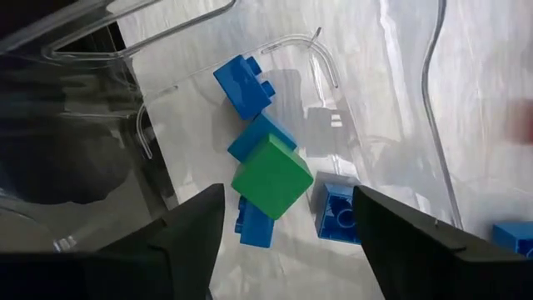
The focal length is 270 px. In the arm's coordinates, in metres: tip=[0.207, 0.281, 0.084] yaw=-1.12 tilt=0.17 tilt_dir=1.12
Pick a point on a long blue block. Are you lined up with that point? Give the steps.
Long blue block: pixel (254, 224)
Spot straight below the gripper: (294, 170)
Gap right in the picture ~ -0.026 m
Gap up in the picture ~ -0.044 m
Picture right, in the arm's axes = (cos(yaw), sin(yaw)) = (cos(-1.12), sin(-1.12)) = (0.436, -0.900)
Picture up, in the arm's axes = (-sin(yaw), cos(yaw)) = (0.900, 0.436)
Move = gap right * picture right + gap up * picture up = -0.026 * (0.436, -0.900) + (-0.044) * (0.900, 0.436) = (-0.051, 0.004) m
Goal = tip + move = (0.207, 0.281) + (-0.051, 0.004) = (0.156, 0.285) m
Distance to move = sqrt((-0.051)**2 + 0.004**2) = 0.051 m
Lined up (within 0.02 m)? 0.051 >= 0.02, so no
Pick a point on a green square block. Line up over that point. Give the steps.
Green square block: pixel (272, 179)
Spot straight below the gripper: (294, 170)
Gap right in the picture ~ -0.012 m
Gap up in the picture ~ -0.006 m
Picture right, in the arm's axes = (cos(yaw), sin(yaw)) = (cos(-1.12), sin(-1.12)) = (0.436, -0.900)
Picture up, in the arm's axes = (-sin(yaw), cos(yaw)) = (0.900, 0.436)
Move = gap right * picture right + gap up * picture up = -0.012 * (0.436, -0.900) + (-0.006) * (0.900, 0.436) = (-0.011, 0.008) m
Goal = tip + move = (0.207, 0.281) + (-0.011, 0.008) = (0.196, 0.289) m
Distance to move = sqrt((-0.011)**2 + 0.008**2) = 0.014 m
Lined up already (within 0.02 m)? 0.014 < 0.02, so yes
